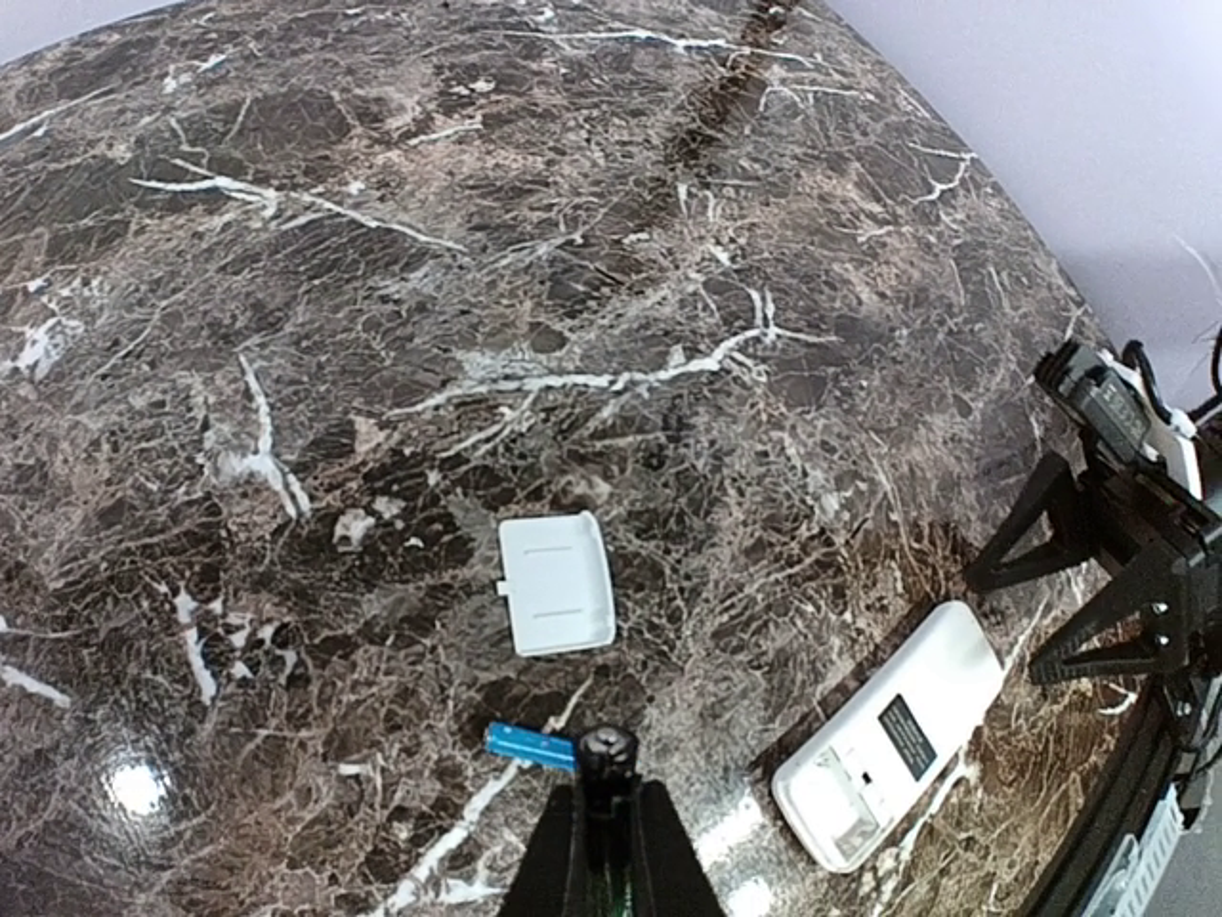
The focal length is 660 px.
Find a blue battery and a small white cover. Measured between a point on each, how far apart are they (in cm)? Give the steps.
Blue battery: pixel (506, 740), depth ≈ 19.8 cm
Small white cover: pixel (554, 554), depth ≈ 23.5 cm
Offset across the image ≈ 5.8 cm
Depth offset = 23.5 - 19.8 = 3.7 cm
Straight-line distance = sqrt(offset across the image^2 + depth offset^2) = sqrt(5.8^2 + 3.7^2) = 6.9 cm
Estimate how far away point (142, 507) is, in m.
0.195
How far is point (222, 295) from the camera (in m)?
0.233
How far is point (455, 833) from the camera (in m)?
0.189
